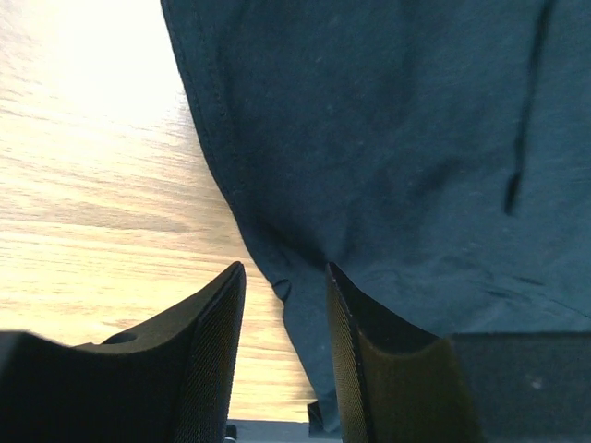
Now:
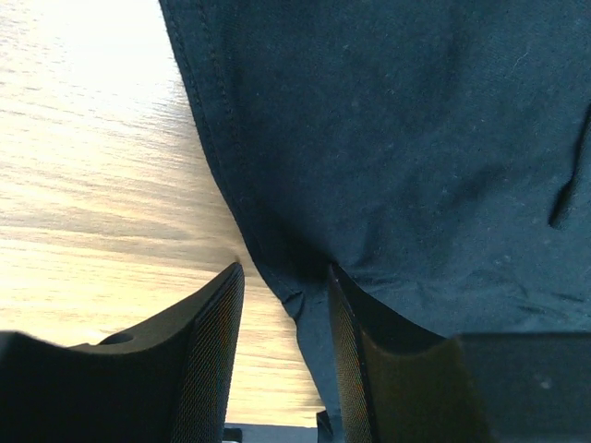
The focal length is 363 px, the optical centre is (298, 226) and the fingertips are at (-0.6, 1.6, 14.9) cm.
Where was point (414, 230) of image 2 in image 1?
[387, 219]
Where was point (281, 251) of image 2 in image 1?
[270, 241]
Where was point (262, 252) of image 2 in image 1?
[255, 243]
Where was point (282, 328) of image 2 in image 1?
[272, 317]
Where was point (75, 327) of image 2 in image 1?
[80, 319]
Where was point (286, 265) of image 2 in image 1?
[275, 255]
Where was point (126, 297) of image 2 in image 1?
[129, 289]
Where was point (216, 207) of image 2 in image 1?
[212, 200]
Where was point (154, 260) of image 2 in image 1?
[155, 252]
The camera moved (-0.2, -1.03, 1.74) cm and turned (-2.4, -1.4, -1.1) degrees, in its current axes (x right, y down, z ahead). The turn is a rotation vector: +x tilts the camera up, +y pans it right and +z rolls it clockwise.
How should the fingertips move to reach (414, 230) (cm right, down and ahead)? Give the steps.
Match in image 1: (387, 219)
Lens distortion: small
Without the rotation = (387, 219) rotated by (2.4, 1.4, 1.1) degrees = (397, 205)
Parallax in y = 205 - 230 = -25 px
Pixels from centre = 205 - 226 = -21 px
Depth = (focal length * move down - pixels from centre * move ahead) / parallax = (363 * (-1.03) - (-21) * 1.74) / (-25) = (-373.89 - (-36.54)) / (-25) = -337.35 / (-25) = 13.5 cm
Right of the camera = (x - centre x) * depth / focal length = (414 - 298) * 13.5 / 363 = 4.3 cm
Down from the camera = (y - centre y) * depth / focal length = (230 - 226) * 13.5 / 363 = 0.1 cm
Offset = (right, down, depth) - fingertips = (4.3, 0.1, 13.5) - (-0.6, 1.6, 14.9) = (4.9, -1.5, -1.4) cm
Is that point where the fingertips would close? no
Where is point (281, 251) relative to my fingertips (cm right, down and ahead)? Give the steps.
Match in image 1: (270, 241)
Lens distortion: small
Without the rotation = (270, 241) rotated by (2.4, 1.4, 1.1) degrees = (279, 225)
Parallax in y = 225 - 251 = -26 px
Pixels from centre = 225 - 226 = -1 px
Depth = (focal length * move down - pixels from centre * move ahead) / parallax = (363 * (-1.03) - (-1) * 1.74) / (-26) = (-373.89 - (-1.74)) / (-26) = -372.15 / (-26) = 14.3 cm
Right of the camera = (x - centre x) * depth / focal length = (281 - 298) * 14.3 / 363 = -0.7 cm
Down from the camera = (y - centre y) * depth / focal length = (251 - 226) * 14.3 / 363 = 1.0 cm
Offset = (right, down, depth) - fingertips = (-0.7, 1.0, 14.3) - (-0.6, 1.6, 14.9) = (-0.1, -0.6, -0.6) cm
Is that point where the fingertips would close? yes
